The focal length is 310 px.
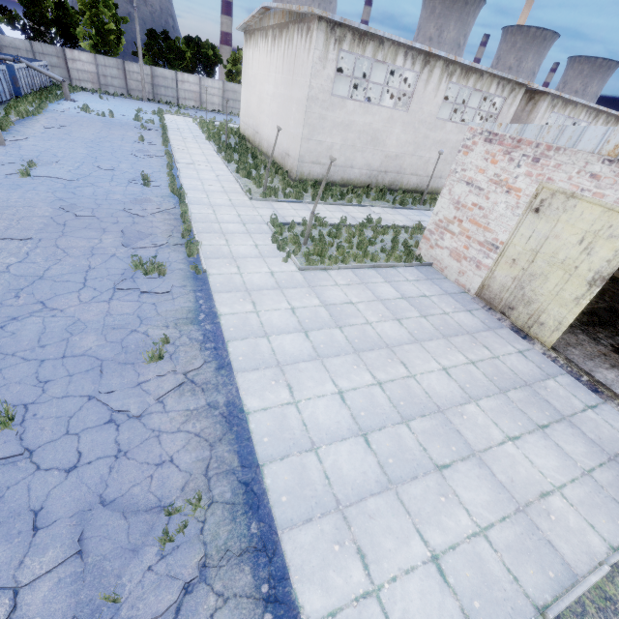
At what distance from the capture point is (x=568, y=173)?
837cm

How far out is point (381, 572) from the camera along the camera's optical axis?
415 centimetres

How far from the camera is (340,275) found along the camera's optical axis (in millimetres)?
10797

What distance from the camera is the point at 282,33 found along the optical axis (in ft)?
63.5

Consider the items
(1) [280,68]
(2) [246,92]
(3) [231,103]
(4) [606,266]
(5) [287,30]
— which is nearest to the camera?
(4) [606,266]

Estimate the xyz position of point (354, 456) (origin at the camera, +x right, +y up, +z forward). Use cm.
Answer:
(79, -257, 543)

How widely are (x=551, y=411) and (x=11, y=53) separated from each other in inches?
2159

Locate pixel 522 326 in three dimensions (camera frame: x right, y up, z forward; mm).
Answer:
(6751, -536, 9797)

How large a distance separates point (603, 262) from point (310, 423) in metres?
8.39

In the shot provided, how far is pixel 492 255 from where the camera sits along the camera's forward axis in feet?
34.4

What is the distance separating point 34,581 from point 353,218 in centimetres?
1589

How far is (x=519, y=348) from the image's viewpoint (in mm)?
9109

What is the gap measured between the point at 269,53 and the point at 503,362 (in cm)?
2496

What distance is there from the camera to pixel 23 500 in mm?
4074

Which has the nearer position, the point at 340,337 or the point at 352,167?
the point at 340,337

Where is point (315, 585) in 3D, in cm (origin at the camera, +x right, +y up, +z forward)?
(8, -349, 391)

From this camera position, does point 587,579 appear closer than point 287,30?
Yes

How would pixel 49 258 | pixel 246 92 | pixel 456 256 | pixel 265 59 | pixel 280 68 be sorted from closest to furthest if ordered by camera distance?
1. pixel 49 258
2. pixel 456 256
3. pixel 280 68
4. pixel 265 59
5. pixel 246 92

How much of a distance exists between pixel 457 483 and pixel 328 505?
7.83 ft

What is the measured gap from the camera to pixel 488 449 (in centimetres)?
605

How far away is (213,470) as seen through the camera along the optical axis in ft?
15.8

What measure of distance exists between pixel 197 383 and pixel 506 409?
6761mm

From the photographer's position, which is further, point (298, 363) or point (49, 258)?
point (49, 258)
